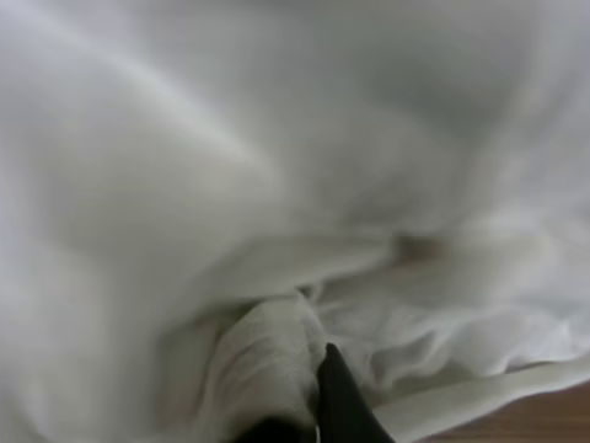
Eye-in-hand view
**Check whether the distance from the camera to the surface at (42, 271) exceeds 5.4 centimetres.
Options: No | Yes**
Yes

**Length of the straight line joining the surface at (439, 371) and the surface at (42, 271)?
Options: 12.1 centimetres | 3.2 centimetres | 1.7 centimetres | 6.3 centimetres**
12.1 centimetres

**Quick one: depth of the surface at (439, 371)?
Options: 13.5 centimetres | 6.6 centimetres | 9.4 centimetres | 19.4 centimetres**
13.5 centimetres

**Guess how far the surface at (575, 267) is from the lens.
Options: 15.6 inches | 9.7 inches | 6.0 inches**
6.0 inches

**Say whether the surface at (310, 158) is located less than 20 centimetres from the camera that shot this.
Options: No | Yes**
Yes

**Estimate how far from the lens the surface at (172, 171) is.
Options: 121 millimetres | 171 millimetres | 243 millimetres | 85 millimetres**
85 millimetres

